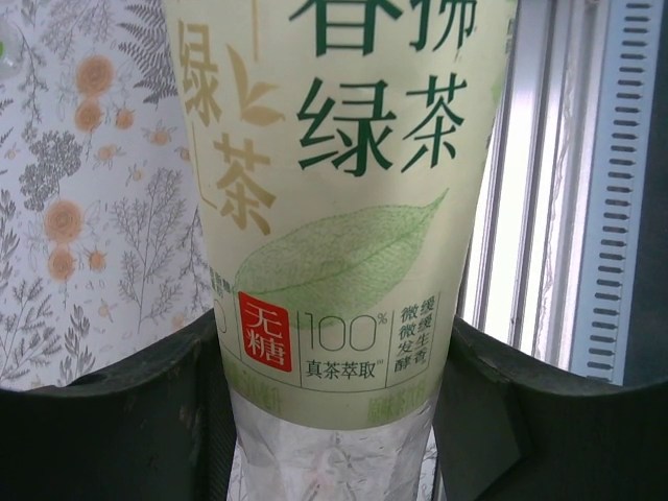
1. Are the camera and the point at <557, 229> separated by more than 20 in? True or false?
false
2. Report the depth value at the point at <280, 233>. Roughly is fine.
3 in
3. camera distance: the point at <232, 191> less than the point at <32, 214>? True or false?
true
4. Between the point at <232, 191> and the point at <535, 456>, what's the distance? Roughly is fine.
3 in
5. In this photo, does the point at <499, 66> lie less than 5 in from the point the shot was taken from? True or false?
true
